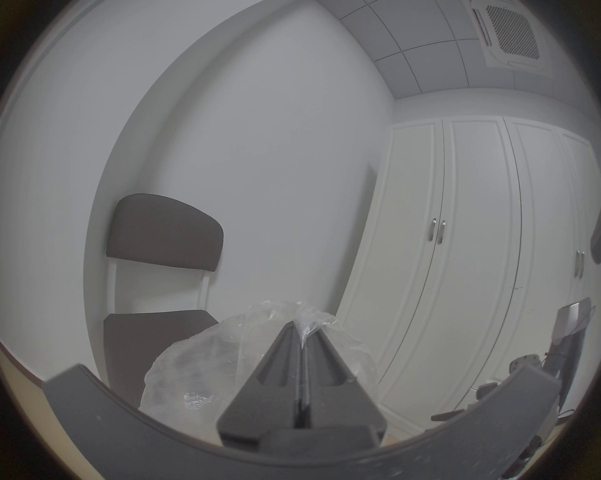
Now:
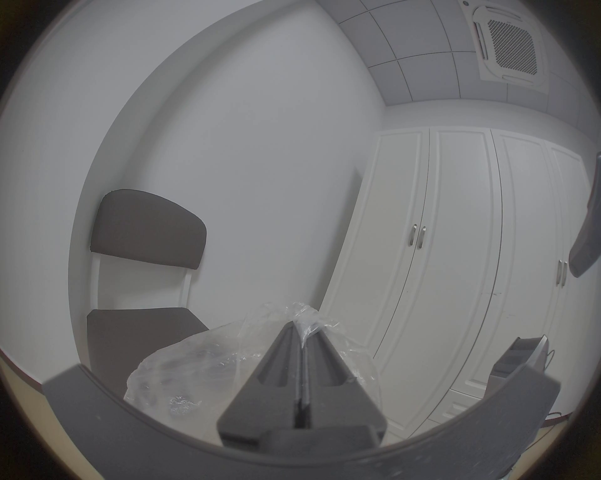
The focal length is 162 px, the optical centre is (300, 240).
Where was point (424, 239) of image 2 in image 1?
[444, 234]
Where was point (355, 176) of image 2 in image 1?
[369, 172]
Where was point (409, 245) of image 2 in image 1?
[429, 240]
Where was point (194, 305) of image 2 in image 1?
[212, 307]
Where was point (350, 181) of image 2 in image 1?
[364, 178]
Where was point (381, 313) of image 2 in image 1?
[402, 312]
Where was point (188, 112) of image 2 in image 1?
[198, 115]
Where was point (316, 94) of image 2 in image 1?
[325, 91]
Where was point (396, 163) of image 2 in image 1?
[411, 157]
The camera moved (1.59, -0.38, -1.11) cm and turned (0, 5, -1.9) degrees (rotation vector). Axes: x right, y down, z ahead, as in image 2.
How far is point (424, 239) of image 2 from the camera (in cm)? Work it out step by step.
In image 1: (444, 234)
Lens distortion: too large to triangulate
Depth ~ 65.0 cm
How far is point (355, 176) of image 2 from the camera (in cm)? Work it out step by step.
In image 1: (369, 172)
Lens distortion: too large to triangulate
Depth ~ 128.2 cm
